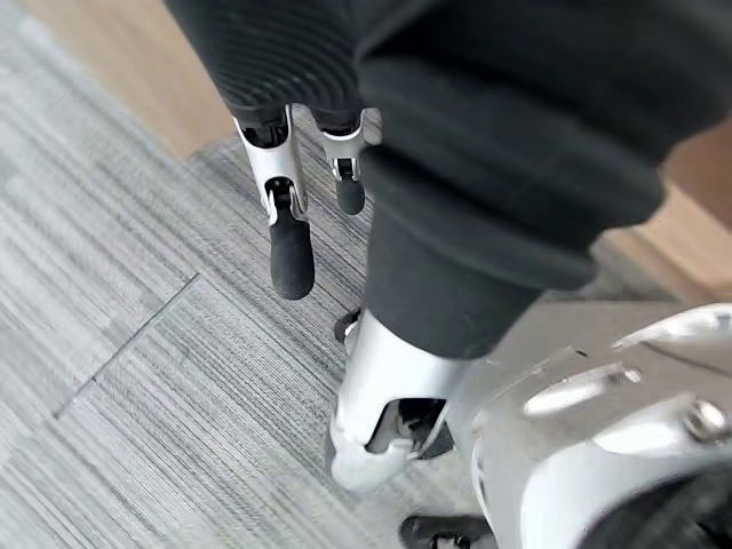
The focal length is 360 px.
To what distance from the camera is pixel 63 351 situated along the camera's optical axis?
56.9 centimetres

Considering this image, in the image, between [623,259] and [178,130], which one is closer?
[178,130]

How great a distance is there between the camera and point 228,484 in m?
0.558

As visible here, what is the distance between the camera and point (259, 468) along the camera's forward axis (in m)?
0.563

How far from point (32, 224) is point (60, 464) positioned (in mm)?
389

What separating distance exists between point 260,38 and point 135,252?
0.639 meters

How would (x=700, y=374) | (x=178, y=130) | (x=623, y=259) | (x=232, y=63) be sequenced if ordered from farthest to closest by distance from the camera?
(x=623, y=259) → (x=178, y=130) → (x=700, y=374) → (x=232, y=63)

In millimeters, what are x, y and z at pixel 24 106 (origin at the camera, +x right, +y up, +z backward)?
(-609, 326, -615)

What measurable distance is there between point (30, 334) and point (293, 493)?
1.603 feet

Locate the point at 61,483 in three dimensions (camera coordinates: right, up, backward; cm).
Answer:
(-48.0, -28.9, -54.4)

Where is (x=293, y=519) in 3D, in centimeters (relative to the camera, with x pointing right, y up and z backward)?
(-12.6, -34.8, -55.5)

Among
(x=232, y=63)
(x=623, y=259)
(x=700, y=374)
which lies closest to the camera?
(x=232, y=63)

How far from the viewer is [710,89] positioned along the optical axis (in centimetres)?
4.3

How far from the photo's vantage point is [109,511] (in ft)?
1.781

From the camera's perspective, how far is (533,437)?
6.88 inches

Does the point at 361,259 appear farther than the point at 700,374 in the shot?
Yes

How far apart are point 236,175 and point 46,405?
0.471 meters

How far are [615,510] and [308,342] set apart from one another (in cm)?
49.2

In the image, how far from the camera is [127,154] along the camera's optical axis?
614 millimetres

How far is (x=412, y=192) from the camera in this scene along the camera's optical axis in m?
0.053

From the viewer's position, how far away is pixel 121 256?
592 mm

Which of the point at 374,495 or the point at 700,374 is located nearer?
the point at 700,374

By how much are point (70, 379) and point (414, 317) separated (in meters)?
0.710
